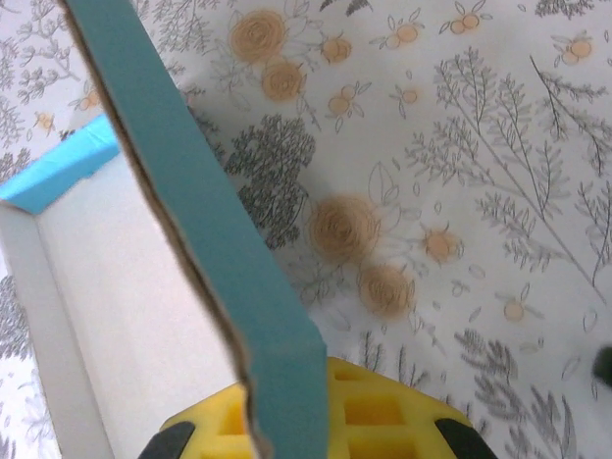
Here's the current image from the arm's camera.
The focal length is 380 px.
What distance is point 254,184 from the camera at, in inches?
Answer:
The camera is 9.4 in from point 254,184.
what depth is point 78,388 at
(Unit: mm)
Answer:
236 mm or so.
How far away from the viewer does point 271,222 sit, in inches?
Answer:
Estimated at 9.1 in.
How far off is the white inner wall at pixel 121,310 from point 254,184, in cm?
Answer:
The distance is about 11.4 cm.
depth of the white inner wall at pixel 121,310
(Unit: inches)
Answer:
Close to 9.3 in.
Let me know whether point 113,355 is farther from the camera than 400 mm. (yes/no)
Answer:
no
